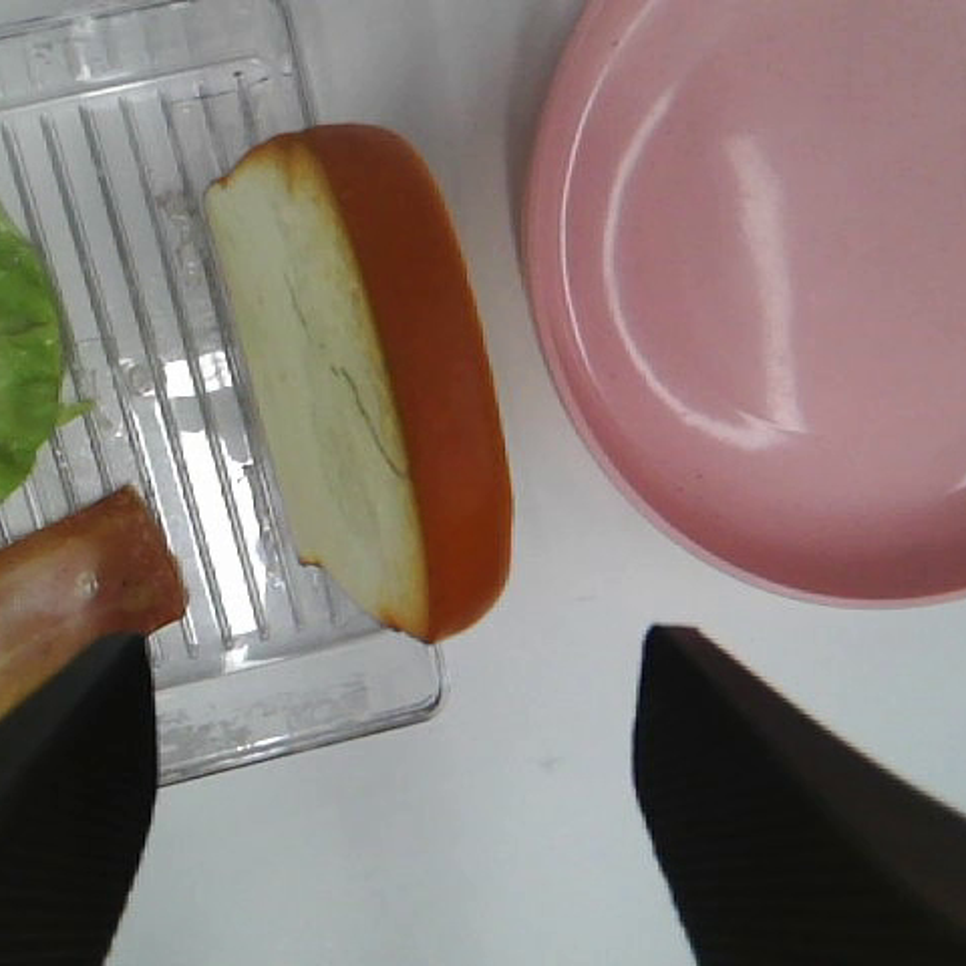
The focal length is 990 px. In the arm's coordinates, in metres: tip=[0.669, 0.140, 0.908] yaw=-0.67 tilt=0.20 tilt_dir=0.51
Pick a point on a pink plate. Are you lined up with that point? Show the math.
Pink plate: at (783, 206)
Where the gripper would land: (354, 528)
Offset right in the picture ~ 0.132 m
Offset up in the picture ~ 0.072 m
Picture right, in the arm's axes = (cos(yaw), sin(yaw)) = (cos(-0.67), sin(-0.67)) = (0.784, -0.621)
Picture up, in the arm's axes = (-sin(yaw), cos(yaw)) = (0.621, 0.784)
Move = offset right * picture right + offset up * picture up = 0.132 * (0.784, -0.621) + 0.072 * (0.621, 0.784) = (0.148, -0.026) m
Target = tip + move = (0.669, 0.140) + (0.148, -0.026) = (0.817, 0.114) m
Distance to move = sqrt(0.148**2 + (-0.026)**2) = 0.150 m
Lined up (within 0.02 m)? 0.150 >= 0.02, so no
